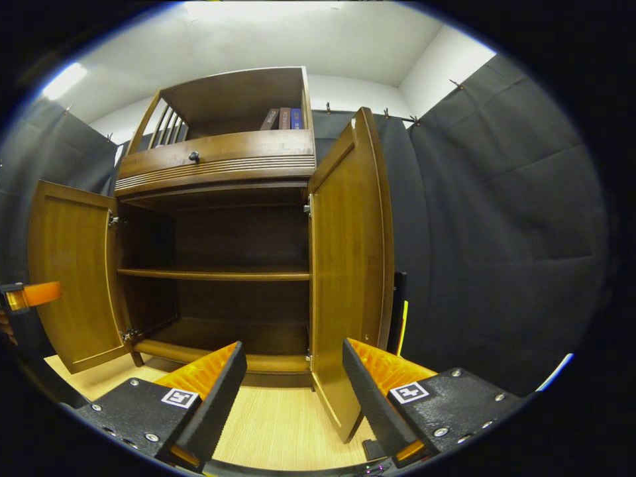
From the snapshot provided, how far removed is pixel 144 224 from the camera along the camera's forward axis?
543mm

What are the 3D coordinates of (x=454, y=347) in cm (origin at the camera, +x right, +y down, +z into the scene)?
(72.8, 60.9, 77.8)

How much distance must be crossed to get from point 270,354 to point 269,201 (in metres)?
0.52

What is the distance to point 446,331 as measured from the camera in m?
0.86

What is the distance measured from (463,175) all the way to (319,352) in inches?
41.95

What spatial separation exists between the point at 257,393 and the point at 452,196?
48.37 inches

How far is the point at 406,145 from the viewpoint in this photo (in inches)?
43.89

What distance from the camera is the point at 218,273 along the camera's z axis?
17.39 inches

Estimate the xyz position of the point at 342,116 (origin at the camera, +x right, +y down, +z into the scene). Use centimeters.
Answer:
(18.2, -86.0, 111.5)

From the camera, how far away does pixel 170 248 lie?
712 mm

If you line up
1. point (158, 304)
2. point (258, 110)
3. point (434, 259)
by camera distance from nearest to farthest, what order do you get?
point (158, 304) → point (258, 110) → point (434, 259)

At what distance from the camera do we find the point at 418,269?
3.382ft

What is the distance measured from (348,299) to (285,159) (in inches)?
14.93

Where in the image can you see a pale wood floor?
[275, 424]

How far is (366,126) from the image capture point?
0.605 feet

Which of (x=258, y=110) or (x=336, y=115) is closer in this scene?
(x=258, y=110)

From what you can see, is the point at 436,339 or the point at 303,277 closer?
the point at 303,277

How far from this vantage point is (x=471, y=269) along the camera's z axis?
0.80m
